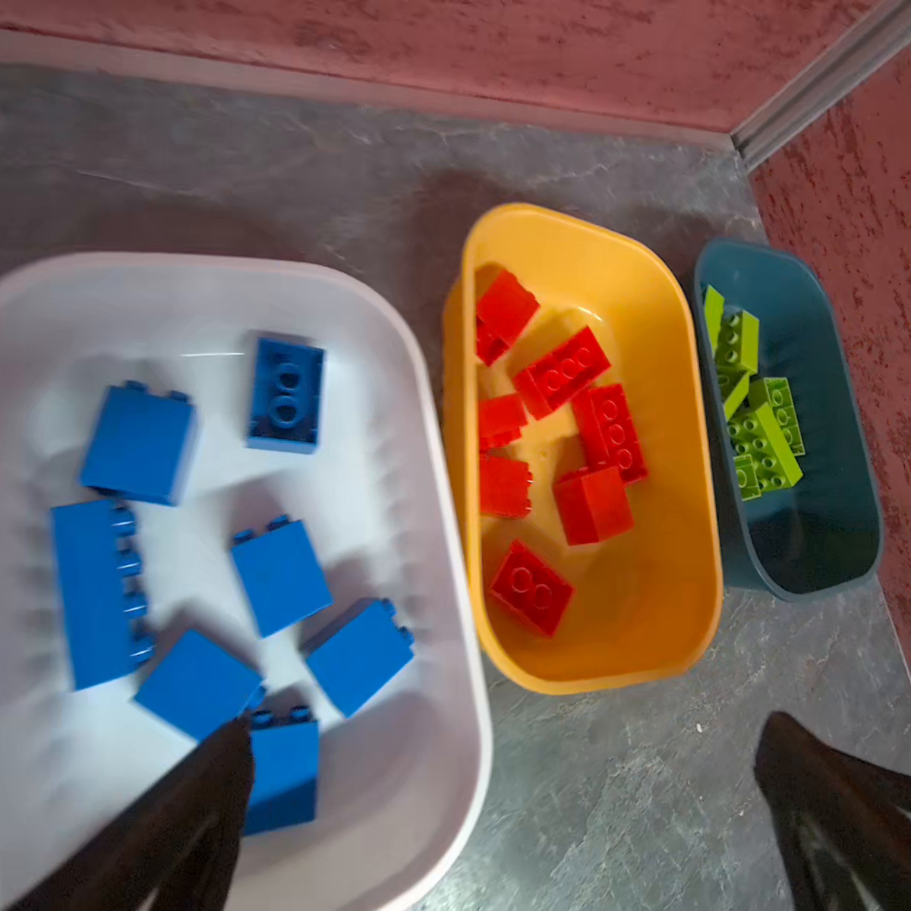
Query: Suppose the dark teal tub seen at 802,542 gets nudged to the right in the picture; would it end up more centred?
Result: no
Query: To drag the yellow tub seen at 641,618 toward the middle of the image, which side of it do you hold, left or right?
Result: left
Query: If a spotlight crossed the photo starting at the left edge, would it light the yellow tub seen at 641,618 before or after lighting the centre?
Result: after
Query: Should the camera pan right to bring the white tub seen at 79,324 to the centre of the shot?
Result: no
